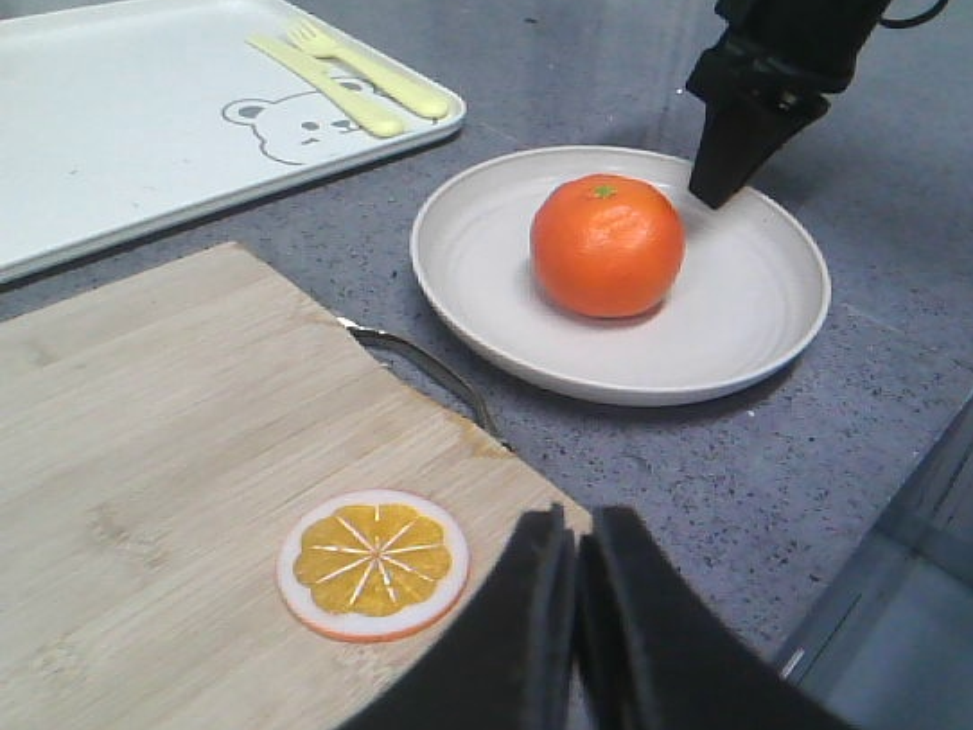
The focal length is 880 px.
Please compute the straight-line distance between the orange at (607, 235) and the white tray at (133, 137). 290 millimeters
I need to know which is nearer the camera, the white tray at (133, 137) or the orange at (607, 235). the orange
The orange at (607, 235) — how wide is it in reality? 70 millimeters
